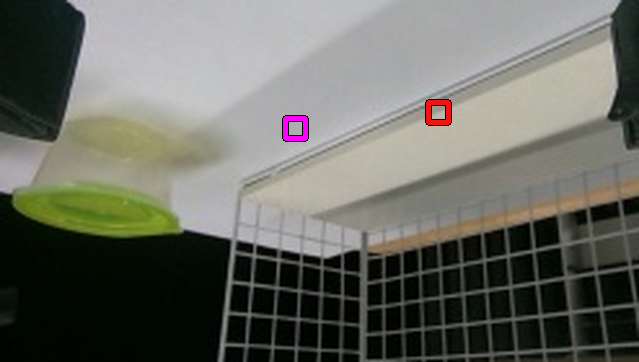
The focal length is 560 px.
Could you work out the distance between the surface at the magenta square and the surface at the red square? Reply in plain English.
It's about 11.5cm.
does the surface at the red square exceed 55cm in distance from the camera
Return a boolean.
false
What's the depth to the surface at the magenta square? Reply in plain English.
Roughly 41.9cm from the viewpoint.
